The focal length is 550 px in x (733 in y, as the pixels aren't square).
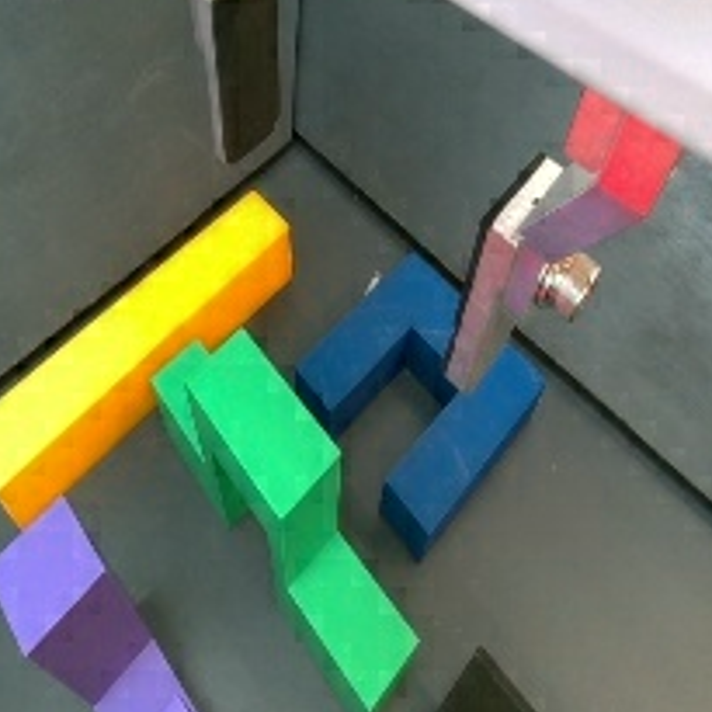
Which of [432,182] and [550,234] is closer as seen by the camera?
[550,234]

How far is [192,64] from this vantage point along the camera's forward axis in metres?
0.374

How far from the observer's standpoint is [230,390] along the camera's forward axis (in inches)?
8.38

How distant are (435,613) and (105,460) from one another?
0.193m

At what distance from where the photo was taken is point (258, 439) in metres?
0.204

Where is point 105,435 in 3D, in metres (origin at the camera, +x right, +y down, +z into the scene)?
(-0.142, 0.034, 0.298)

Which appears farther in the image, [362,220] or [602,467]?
[362,220]

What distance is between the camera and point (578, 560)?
0.298 meters

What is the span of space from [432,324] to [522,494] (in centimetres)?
8.7

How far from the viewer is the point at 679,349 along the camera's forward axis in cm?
31.0

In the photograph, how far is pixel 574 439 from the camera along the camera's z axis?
33.0 cm

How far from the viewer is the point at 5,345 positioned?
31.3 centimetres

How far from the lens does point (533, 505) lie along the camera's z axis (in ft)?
1.017

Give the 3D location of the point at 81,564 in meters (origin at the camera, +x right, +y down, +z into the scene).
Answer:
(-0.093, 0.053, 0.179)

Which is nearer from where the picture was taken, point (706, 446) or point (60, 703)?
point (60, 703)

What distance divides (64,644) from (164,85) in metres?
0.284

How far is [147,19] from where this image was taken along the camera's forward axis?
0.351 m

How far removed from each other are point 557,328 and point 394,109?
15.7cm

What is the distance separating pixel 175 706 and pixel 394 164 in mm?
302

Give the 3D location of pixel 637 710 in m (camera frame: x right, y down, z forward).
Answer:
(0.132, 0.125, 0.267)

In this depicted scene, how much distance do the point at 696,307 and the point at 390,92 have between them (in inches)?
8.37

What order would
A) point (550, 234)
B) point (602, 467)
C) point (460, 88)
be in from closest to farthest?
point (550, 234)
point (602, 467)
point (460, 88)

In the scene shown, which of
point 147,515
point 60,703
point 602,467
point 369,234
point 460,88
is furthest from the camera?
point 369,234
